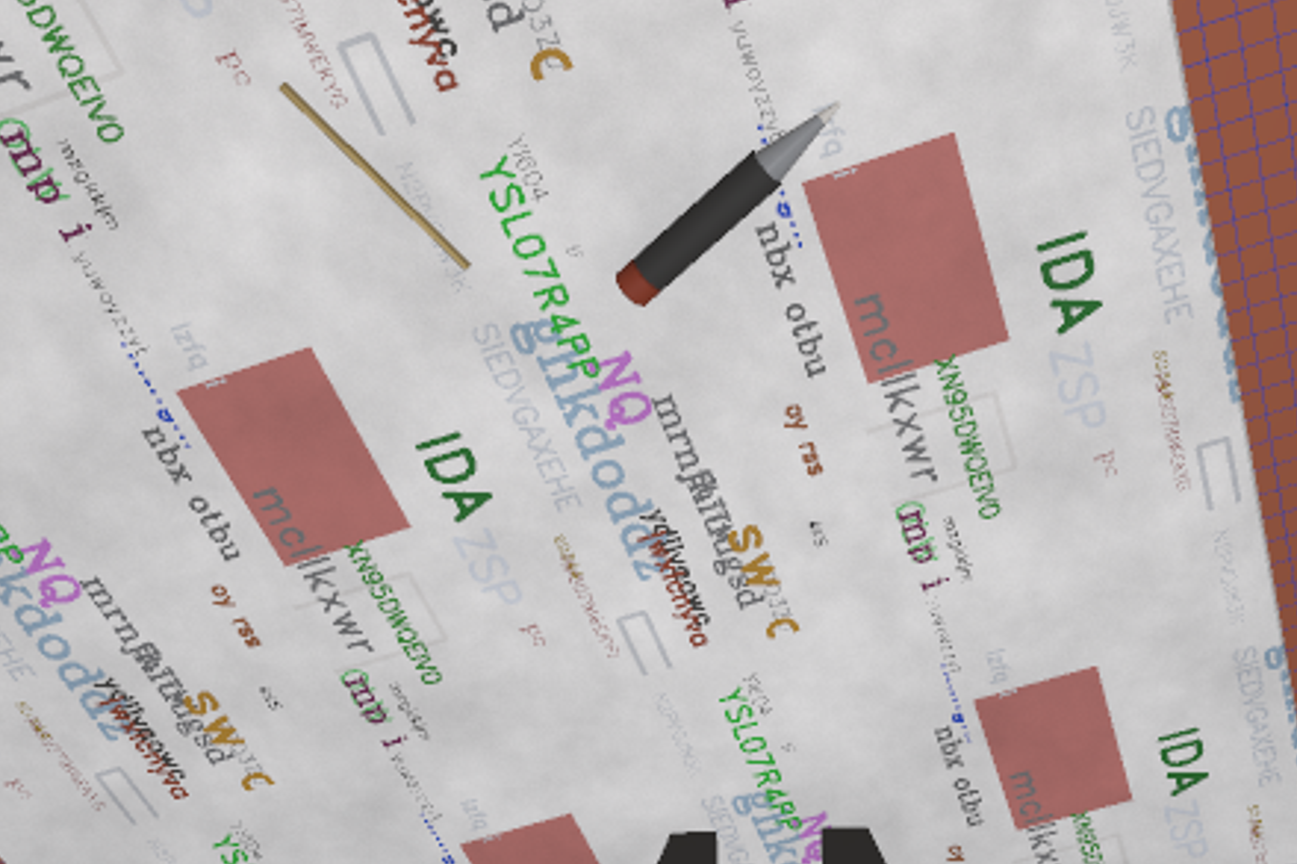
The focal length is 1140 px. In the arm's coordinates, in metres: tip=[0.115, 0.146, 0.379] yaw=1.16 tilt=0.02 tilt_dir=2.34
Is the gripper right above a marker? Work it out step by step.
Marker: pixel (717, 213)
Spot straight below the gripper: (746, 147)
Gap right in the image: about -0.010 m
Gap up in the image: about -0.020 m
Image right, in the arm's axes = (cos(yaw), sin(yaw)) = (cos(1.16), sin(1.16)) = (0.399, 0.917)
Image up, in the arm's axes = (-sin(yaw), cos(yaw)) = (-0.917, 0.399)
Move = gap right * image right + gap up * image up = -0.010 * (0.399, 0.917) + (-0.020) * (-0.917, 0.399) = (0.014, -0.017) m
Target = tip + move = (0.115, 0.146) + (0.014, -0.017) = (0.129, 0.129) m
Length of the move = sqrt(0.014^2 + (-0.017)^2) = 0.022 m
Lined up (within 0.02 m)? 0.022 >= 0.02, so no
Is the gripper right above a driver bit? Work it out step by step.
Driver bit: pixel (358, 160)
Spot straight below the gripper: (746, 147)
Gap right in the image: about -0.134 m
Gap up in the image: about -0.001 m
Image right, in the arm's axes = (cos(yaw), sin(yaw)) = (cos(1.16), sin(1.16)) = (0.399, 0.917)
Image up, in the arm's axes = (-sin(yaw), cos(yaw)) = (-0.917, 0.399)
Move = gap right * image right + gap up * image up = -0.134 * (0.399, 0.917) + (-0.001) * (-0.917, 0.399) = (-0.053, -0.123) m
Target = tip + move = (0.115, 0.146) + (-0.053, -0.123) = (0.062, 0.023) m
Length of the move = sqrt((-0.053)^2 + (-0.123)^2) = 0.134 m
Lined up (within 0.02 m)? 0.134 >= 0.02, so no
